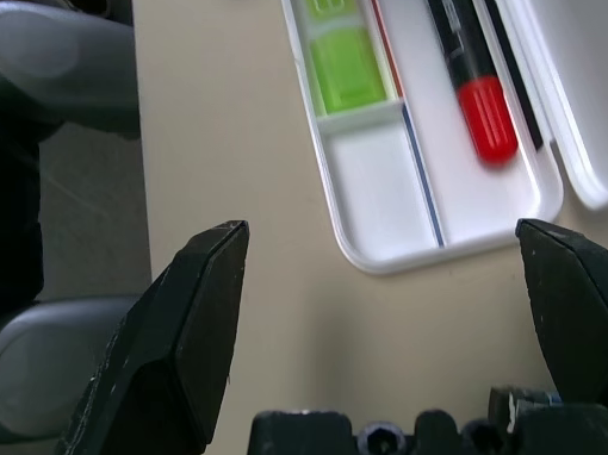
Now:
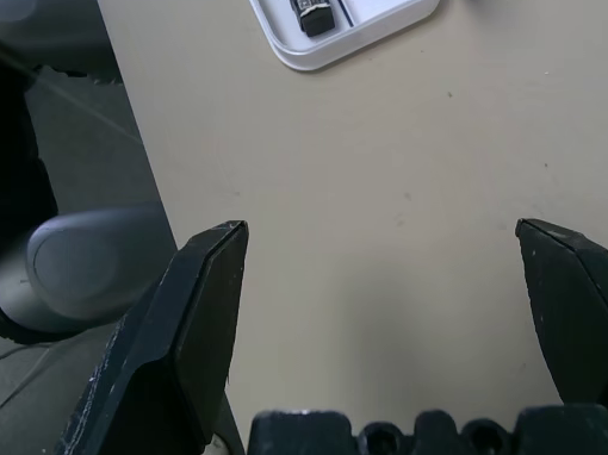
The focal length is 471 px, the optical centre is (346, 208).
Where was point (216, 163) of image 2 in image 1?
[238, 366]
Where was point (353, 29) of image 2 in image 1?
[441, 246]
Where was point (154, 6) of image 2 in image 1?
[203, 146]
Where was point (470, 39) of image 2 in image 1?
hidden
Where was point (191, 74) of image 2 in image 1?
hidden
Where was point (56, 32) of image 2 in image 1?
[89, 92]
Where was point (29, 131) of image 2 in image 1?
[31, 196]
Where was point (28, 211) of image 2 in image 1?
[6, 292]
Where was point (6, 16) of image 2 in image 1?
[39, 70]
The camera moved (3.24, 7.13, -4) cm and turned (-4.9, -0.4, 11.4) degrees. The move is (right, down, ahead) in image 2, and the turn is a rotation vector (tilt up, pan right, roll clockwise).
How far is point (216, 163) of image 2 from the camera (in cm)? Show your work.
Match in image 1: (238, 366)
Lens distortion: small
With the camera's turn undone = (238, 366) rotated by (4.9, 0.4, -11.4) degrees = (273, 340)
Disparity in y = 340 - 163 = 177 px
Pixels from centre = 340 - 208 = 132 px
Depth = (focal length * move down - pixels from centre * move ahead) / disparity = (471 * 7.13 - 132 * (-4)) / 177 = (3358.23 - (-528)) / 177 = 3886.23 / 177 = 22.0 cm
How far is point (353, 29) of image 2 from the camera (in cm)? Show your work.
Match in image 1: (441, 246)
Lens distortion: small
With the camera's turn undone = (441, 246) rotated by (4.9, 0.4, -11.4) degrees = (446, 186)
Disparity in y = 186 - 29 = 157 px
Pixels from centre = 186 - 208 = -22 px
Depth = (focal length * move down - pixels from centre * move ahead) / disparity = (471 * 7.13 - (-22) * (-4)) / 157 = (3358.23 - 88) / 157 = 3270.23 / 157 = 20.8 cm
